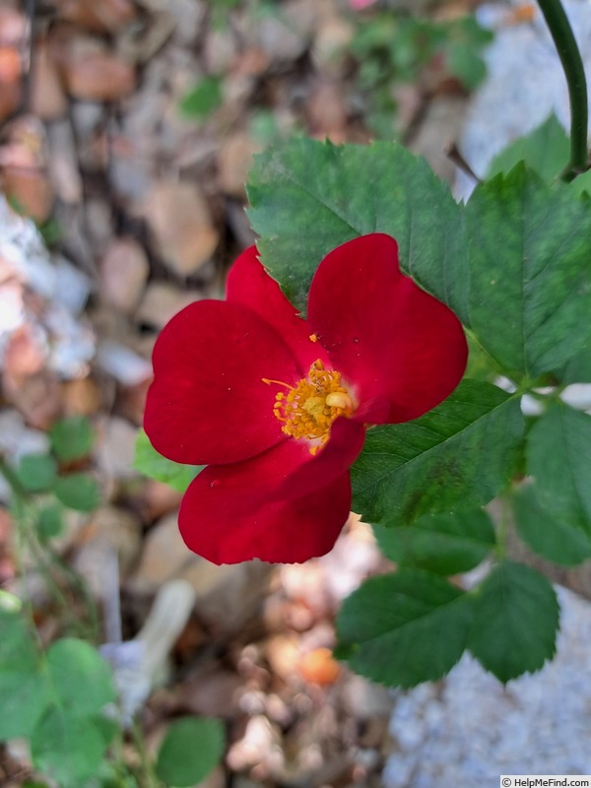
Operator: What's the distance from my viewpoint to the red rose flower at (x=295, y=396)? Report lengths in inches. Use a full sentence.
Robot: Along the camera's viewing axis, the red rose flower at (x=295, y=396) is 8.4 inches out.
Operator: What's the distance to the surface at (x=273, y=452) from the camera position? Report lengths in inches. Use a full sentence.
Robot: The distance from the camera to the surface at (x=273, y=452) is 8.3 inches.
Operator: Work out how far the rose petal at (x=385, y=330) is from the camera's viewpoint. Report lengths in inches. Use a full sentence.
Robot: The camera sees the rose petal at (x=385, y=330) at a depth of 7.3 inches.
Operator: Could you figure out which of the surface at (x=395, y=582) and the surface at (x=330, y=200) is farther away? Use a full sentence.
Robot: Of the surface at (x=395, y=582) and the surface at (x=330, y=200), the more distant from the viewpoint is the surface at (x=395, y=582).
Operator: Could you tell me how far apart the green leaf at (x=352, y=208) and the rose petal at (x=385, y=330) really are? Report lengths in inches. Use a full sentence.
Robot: The distance separating the green leaf at (x=352, y=208) and the rose petal at (x=385, y=330) is roughly 1.2 inches.
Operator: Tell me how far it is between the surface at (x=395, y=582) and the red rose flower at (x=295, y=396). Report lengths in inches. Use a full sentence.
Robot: The estimated distance from the red rose flower at (x=295, y=396) to the surface at (x=395, y=582) is 2.5 inches.
